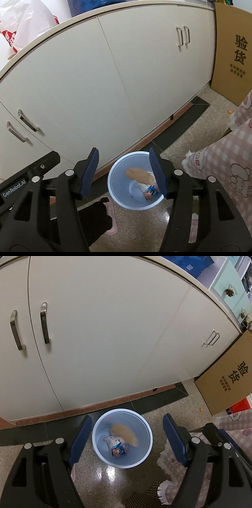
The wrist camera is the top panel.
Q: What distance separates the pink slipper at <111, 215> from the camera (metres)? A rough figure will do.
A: 0.52
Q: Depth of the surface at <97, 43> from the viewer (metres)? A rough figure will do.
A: 0.28
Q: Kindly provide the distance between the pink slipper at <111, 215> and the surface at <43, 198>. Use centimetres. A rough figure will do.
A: 65
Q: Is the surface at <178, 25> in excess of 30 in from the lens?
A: nope
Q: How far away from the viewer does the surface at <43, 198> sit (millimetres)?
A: 53
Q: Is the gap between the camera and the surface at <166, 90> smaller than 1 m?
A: yep
